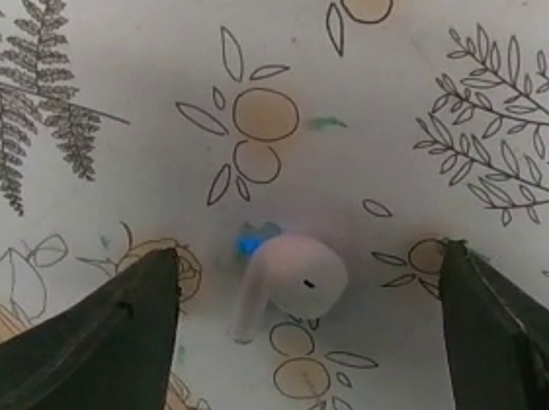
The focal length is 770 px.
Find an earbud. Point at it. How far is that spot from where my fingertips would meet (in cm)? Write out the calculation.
Where the fingertips would meet: pixel (310, 269), depth ≈ 14.9 cm
Earbud: pixel (297, 274), depth ≈ 15.9 cm
Ahead = object depth - fingertip depth = 15.9 - 14.9 = 1.0 cm
Right of the fingertips ≈ -0.3 cm
Down from the fingertips ≈ 0.2 cm
Straight-line distance = √(ahead² + right² + down²) = √(1.0² + (-0.3)² + 0.2²) = 1.1 cm
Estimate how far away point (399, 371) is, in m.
0.165
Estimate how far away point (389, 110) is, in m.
0.143
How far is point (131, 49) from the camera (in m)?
0.147
